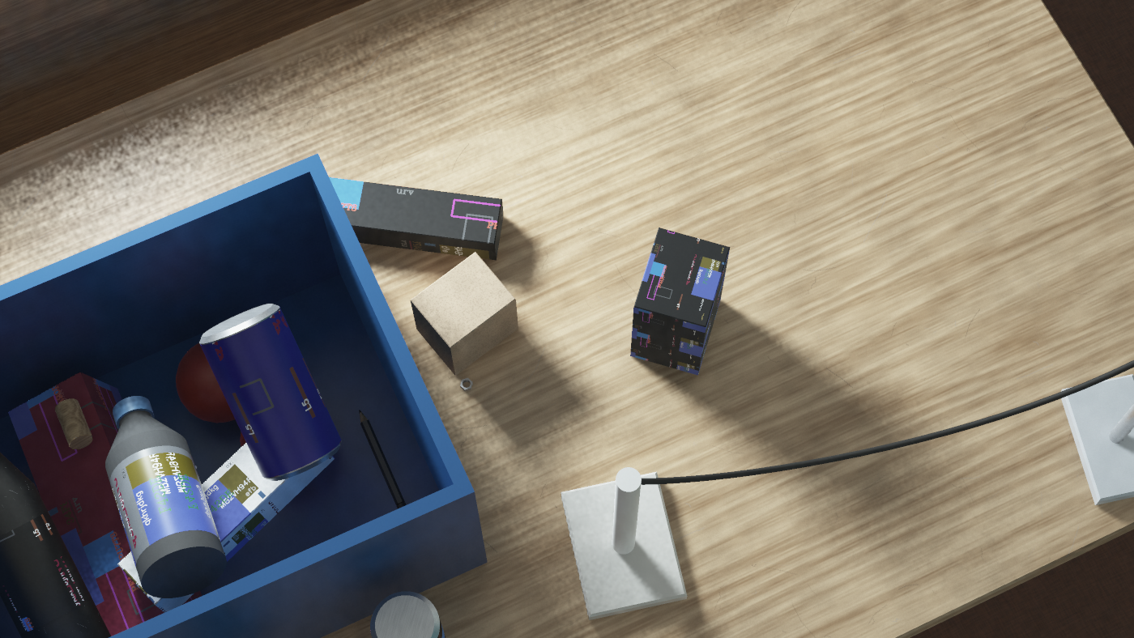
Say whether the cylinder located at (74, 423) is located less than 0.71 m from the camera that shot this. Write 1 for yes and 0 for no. 0
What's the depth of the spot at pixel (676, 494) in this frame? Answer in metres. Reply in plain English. The image puts the spot at pixel (676, 494) at a depth of 1.73 m.
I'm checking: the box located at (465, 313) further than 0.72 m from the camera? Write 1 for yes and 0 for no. 1
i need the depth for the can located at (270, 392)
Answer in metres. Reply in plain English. The camera is separated from the can located at (270, 392) by 1.53 m.
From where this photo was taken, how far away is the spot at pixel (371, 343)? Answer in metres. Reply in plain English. Measured from the camera, the spot at pixel (371, 343) is 1.77 m away.
